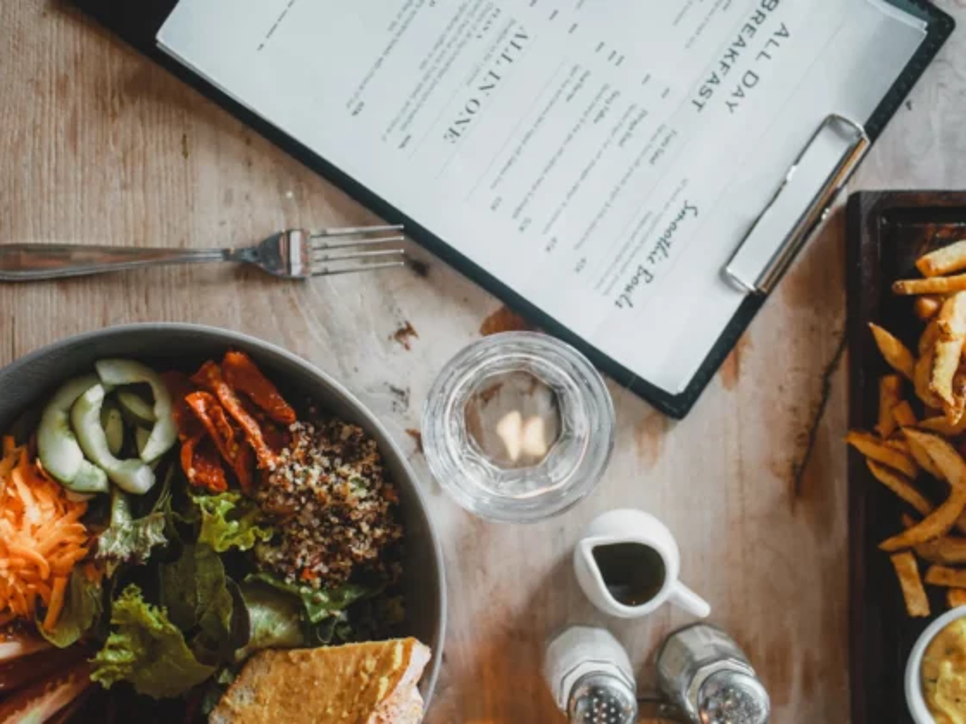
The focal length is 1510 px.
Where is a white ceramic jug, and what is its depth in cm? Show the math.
Location: (651, 557)
Edges: (585, 531), (709, 612)
Span in the image = √((709 − 585)² + (612 − 531)²) = 148 px
Physical span ≈ 6.5 cm
Distance = focal length × physical span ÷ span in the image = 1510 × 6.5 ÷ 148 = 66.3 cm
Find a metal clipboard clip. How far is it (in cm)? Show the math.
Location: (784, 205)
Edges: (740, 288), (854, 121)
Span in the image = √((854 − 740)² + (288 − 121)²) = 202 px
Physical span ≈ 9.5 cm
Distance = focal length × physical span ÷ span in the image = 1510 × 9.5 ÷ 202 = 71.0 cm
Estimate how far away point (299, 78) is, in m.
0.700
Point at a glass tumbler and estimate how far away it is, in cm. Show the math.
Location: (518, 428)
Edges: (432, 471), (602, 383)
Span in the image = √((602 − 432)² + (471 − 383)²) = 191 px
Physical span ≈ 8.9 cm
Distance = focal length × physical span ÷ span in the image = 1510 × 8.9 ÷ 191 = 70.4 cm
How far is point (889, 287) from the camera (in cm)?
70.0
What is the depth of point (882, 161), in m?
0.711
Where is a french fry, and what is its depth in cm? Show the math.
Location: (882, 452)
Edges: (847, 435), (918, 471)
Span in the image = √((918 − 847)² + (471 − 435)²) = 80 px
Physical span ≈ 3.6 cm
Distance = focal length × physical span ÷ span in the image = 1510 × 3.6 ÷ 80 = 68.0 cm
